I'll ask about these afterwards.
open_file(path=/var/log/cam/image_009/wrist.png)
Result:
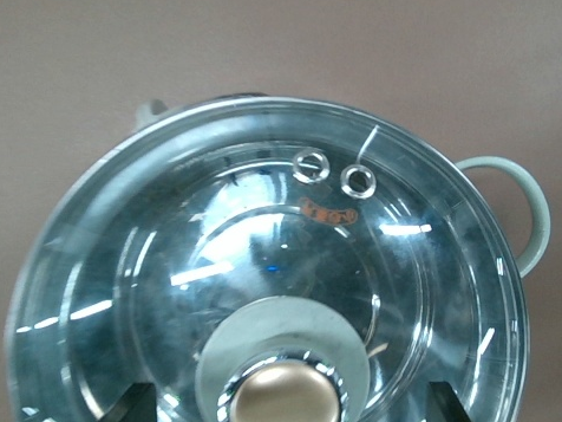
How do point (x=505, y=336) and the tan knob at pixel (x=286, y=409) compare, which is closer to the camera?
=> Pretty sure it's the tan knob at pixel (x=286, y=409).
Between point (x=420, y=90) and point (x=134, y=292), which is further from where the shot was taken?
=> Point (x=420, y=90) is further away.
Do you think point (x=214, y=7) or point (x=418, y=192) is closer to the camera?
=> Point (x=418, y=192).
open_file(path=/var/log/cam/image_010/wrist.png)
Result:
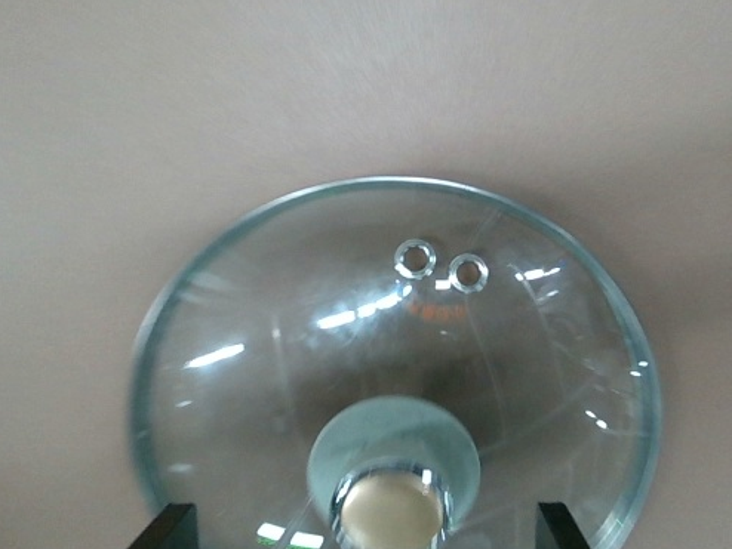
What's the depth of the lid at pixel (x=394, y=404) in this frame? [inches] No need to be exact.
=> Looks like 9 inches.
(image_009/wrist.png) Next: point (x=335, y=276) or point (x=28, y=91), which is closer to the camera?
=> That would be point (x=335, y=276).
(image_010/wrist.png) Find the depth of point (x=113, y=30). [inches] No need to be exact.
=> Looks like 9 inches.
